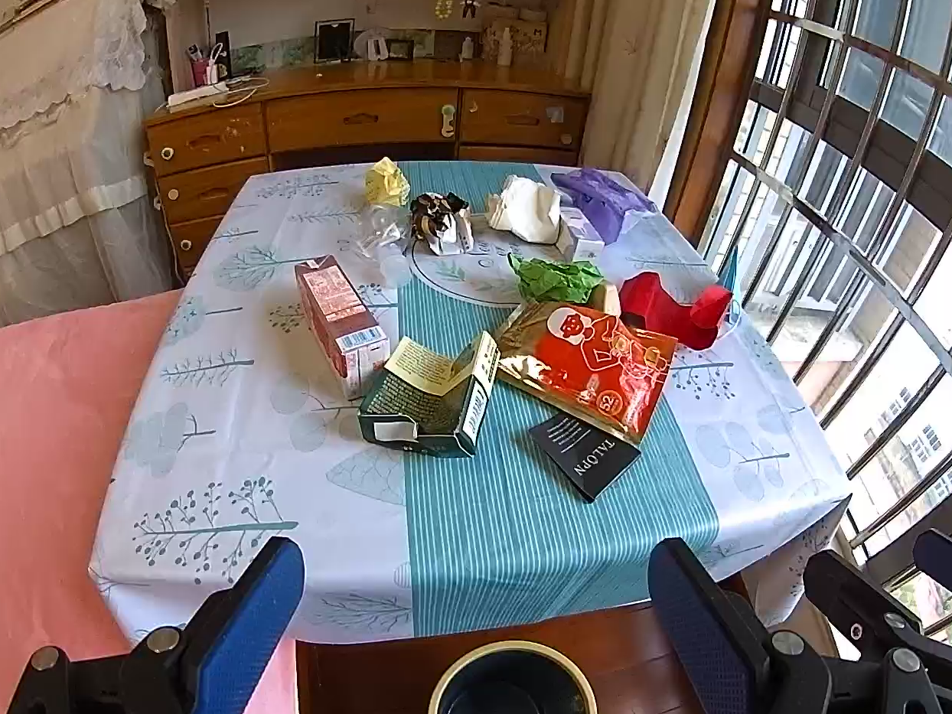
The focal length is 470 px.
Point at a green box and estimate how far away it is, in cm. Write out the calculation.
Position in the image: (427, 397)
Edges: (376, 373), (488, 403)
Size in the image = √((488 − 376)² + (403 − 373)²) = 116 px
Physical size ≈ 8.7 cm
Depth = focal length × physical size / size in the image = 470 × 8.7 / 116 = 35.2 cm
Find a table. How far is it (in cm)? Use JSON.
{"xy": [289, 481], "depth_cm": 31.4}
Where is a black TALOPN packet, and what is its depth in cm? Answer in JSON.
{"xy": [584, 454], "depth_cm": 34.3}
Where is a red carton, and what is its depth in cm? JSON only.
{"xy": [339, 321], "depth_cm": 34.7}
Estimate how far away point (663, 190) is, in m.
0.94
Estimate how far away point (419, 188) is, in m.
0.62
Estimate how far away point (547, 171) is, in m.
0.70
